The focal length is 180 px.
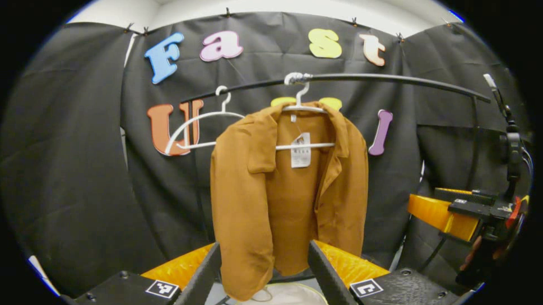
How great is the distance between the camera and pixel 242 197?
33.3 cm

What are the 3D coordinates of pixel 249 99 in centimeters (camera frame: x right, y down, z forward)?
(-9.9, -27.4, 77.2)

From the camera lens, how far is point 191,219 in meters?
0.845

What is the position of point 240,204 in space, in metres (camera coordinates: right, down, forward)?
(-0.060, 0.115, 0.331)

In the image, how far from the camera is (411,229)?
2.441 feet

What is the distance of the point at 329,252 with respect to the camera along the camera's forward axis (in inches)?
4.41

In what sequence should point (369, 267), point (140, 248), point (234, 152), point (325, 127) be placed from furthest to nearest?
1. point (140, 248)
2. point (325, 127)
3. point (234, 152)
4. point (369, 267)

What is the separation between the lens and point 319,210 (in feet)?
1.356

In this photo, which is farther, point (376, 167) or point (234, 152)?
point (376, 167)

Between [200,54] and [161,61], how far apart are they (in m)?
0.237

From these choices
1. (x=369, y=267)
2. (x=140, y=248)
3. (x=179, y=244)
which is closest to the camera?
(x=369, y=267)

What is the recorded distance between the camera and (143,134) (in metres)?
0.747

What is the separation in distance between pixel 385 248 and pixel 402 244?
15.2cm

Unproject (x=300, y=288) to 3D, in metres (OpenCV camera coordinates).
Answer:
(0.117, 0.577, 0.482)

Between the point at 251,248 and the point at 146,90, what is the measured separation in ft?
3.163

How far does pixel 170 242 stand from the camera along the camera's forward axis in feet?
2.690

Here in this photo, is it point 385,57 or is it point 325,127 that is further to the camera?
point 385,57

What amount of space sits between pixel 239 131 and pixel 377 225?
1.009m

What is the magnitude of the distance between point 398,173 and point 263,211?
0.867 metres

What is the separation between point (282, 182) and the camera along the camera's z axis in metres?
0.388

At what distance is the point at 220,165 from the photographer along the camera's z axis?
0.328m

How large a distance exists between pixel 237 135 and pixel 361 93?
2.451 feet

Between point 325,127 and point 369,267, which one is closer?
point 369,267
